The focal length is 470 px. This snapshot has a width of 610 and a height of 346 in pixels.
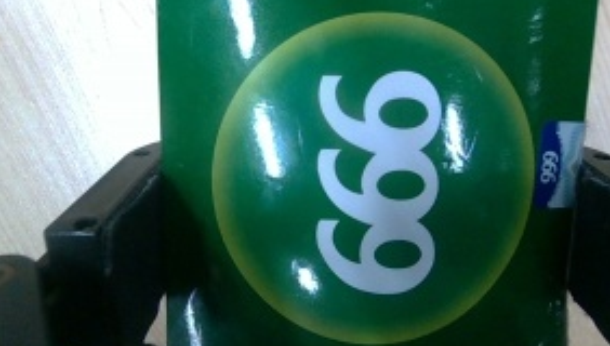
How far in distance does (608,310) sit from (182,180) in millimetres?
77

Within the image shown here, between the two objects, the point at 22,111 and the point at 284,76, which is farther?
the point at 22,111

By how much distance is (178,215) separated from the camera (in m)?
0.08

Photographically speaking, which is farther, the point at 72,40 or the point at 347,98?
the point at 72,40

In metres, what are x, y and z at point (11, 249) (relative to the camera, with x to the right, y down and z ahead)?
(-0.118, 0.031, 0.193)

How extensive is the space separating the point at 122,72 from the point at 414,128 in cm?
14.3

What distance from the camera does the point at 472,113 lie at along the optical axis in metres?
0.07

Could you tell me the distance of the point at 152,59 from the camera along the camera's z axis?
18.0 centimetres

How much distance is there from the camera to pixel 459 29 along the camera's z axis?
69 millimetres

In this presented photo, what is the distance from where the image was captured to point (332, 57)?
70 millimetres

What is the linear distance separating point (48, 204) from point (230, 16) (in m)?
0.15

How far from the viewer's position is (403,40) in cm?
6.9

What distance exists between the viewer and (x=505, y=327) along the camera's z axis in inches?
3.22

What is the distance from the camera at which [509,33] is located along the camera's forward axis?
70mm

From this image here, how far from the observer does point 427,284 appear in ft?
0.26

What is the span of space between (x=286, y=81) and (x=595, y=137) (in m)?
0.17

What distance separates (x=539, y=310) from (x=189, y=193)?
0.07 meters

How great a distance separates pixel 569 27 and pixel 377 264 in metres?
0.05

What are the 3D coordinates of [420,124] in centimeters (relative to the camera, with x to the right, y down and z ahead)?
(1.8, -0.8, 7.2)

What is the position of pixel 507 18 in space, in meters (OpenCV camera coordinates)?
(0.031, -0.024, 0.070)

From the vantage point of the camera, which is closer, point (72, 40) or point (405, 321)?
point (405, 321)
